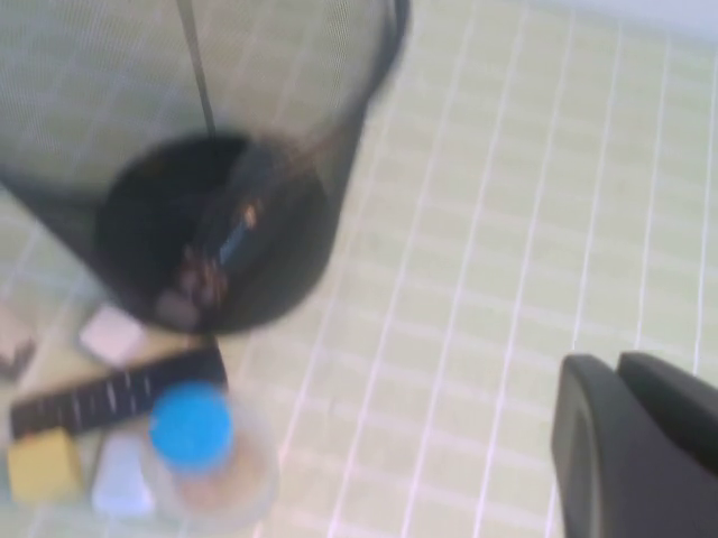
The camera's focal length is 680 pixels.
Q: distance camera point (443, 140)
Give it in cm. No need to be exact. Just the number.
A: 62
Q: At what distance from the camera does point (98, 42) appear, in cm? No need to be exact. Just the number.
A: 64
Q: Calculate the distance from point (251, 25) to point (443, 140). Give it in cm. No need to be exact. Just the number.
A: 22
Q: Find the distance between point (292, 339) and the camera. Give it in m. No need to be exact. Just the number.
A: 0.54
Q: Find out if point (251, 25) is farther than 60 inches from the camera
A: no
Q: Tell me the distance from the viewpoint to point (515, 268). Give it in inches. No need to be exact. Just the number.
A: 23
